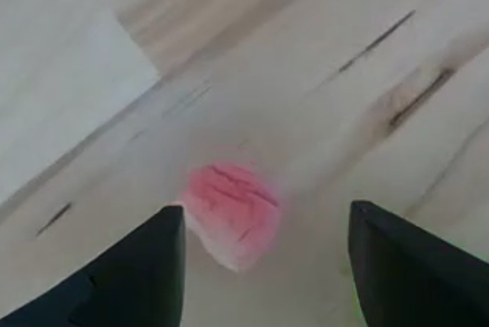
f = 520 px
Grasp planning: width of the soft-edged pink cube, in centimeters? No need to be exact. 3 centimeters
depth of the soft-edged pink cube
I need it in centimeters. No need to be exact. 14 centimeters
